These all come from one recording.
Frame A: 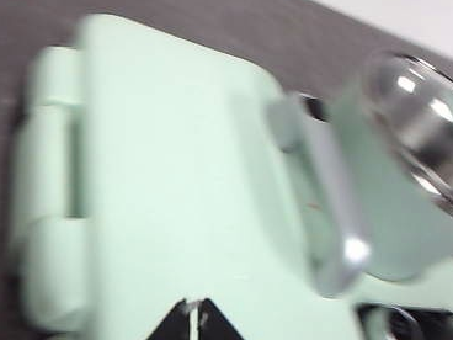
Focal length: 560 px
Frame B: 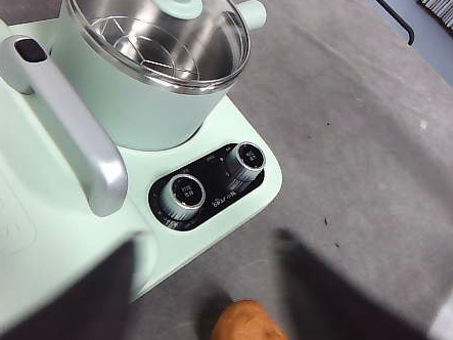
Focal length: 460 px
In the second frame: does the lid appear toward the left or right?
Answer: left
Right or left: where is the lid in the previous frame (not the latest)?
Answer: right
